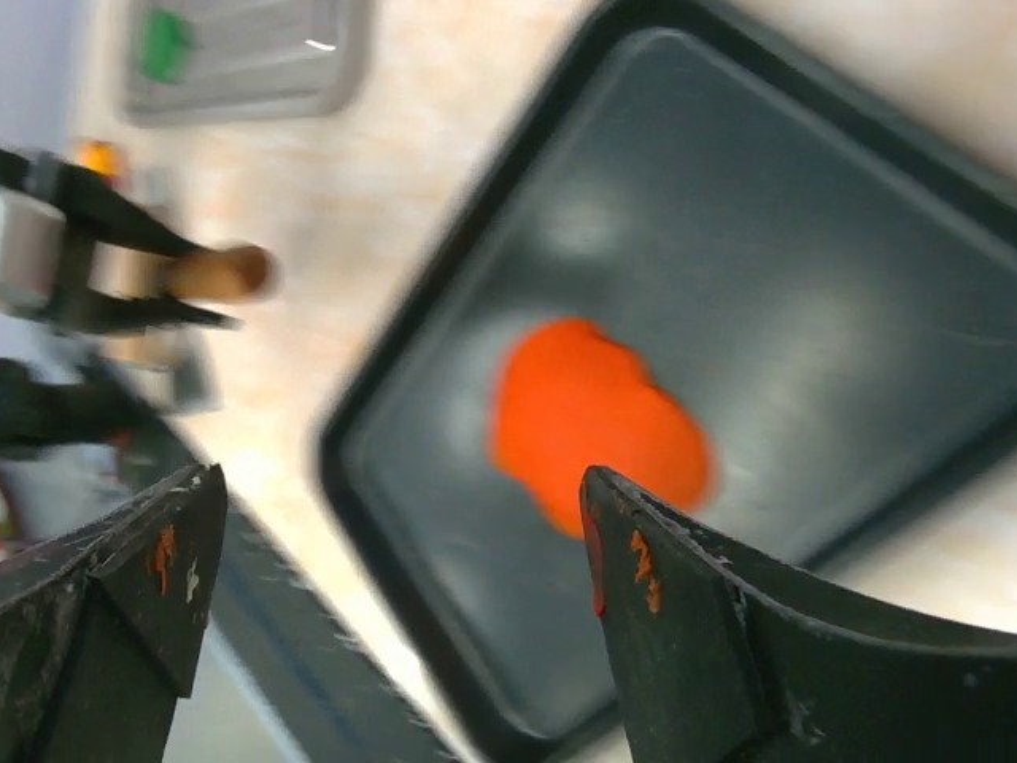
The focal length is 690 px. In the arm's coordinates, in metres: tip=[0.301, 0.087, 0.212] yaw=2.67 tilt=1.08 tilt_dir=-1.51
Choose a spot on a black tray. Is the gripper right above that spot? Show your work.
Black tray: pixel (835, 282)
Going straight down, the gripper lands at: (724, 432)
Offset right in the picture ~ 0.042 m
Offset up in the picture ~ 0.061 m
Picture right, in the arm's axes = (cos(yaw), sin(yaw)) = (cos(2.67), sin(2.67)) = (-0.891, 0.454)
Picture up, in the arm's axes = (-sin(yaw), cos(yaw)) = (-0.454, -0.891)
Move = offset right * picture right + offset up * picture up = 0.042 * (-0.891, 0.454) + 0.061 * (-0.454, -0.891) = (-0.065, -0.035) m
Target = tip + move = (0.301, 0.087) + (-0.065, -0.035) = (0.236, 0.052) m
Length of the move = sqrt((-0.065)**2 + (-0.035)**2) = 0.074 m
Lined up (within 0.02 m)? 0.074 >= 0.02, so no
